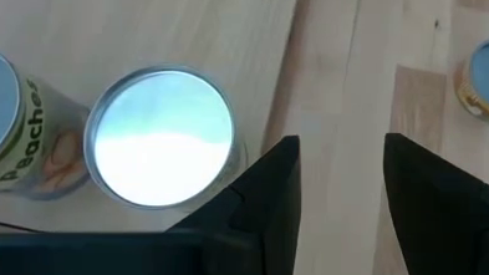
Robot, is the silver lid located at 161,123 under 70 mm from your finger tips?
no
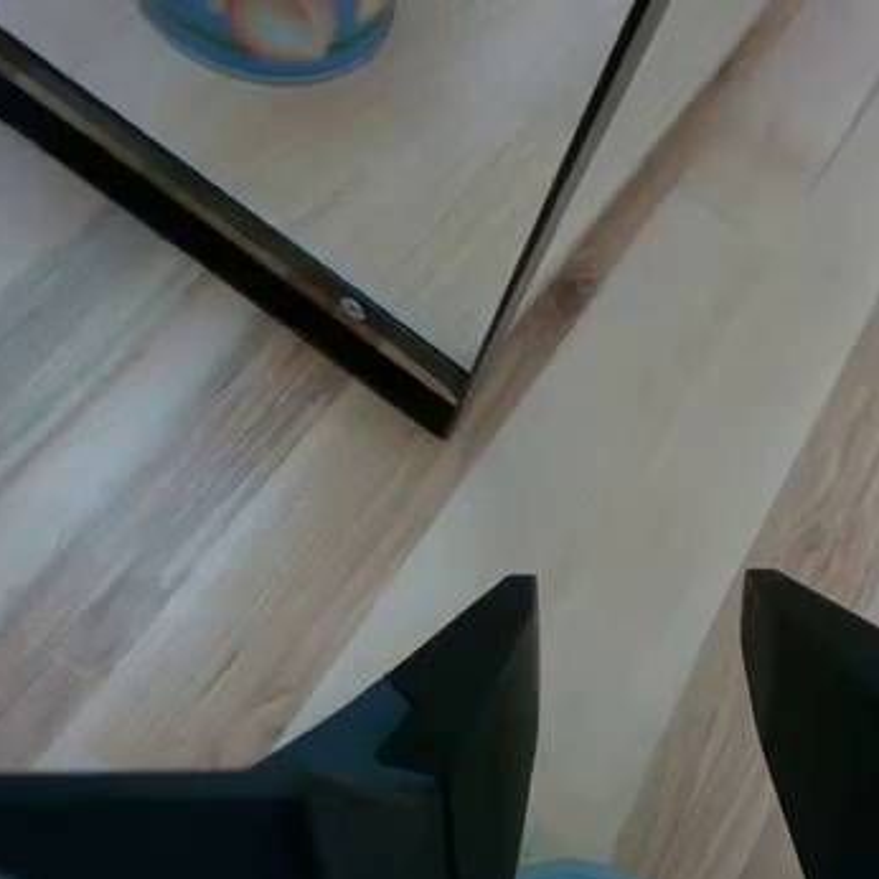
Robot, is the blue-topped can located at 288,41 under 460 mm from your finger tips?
yes
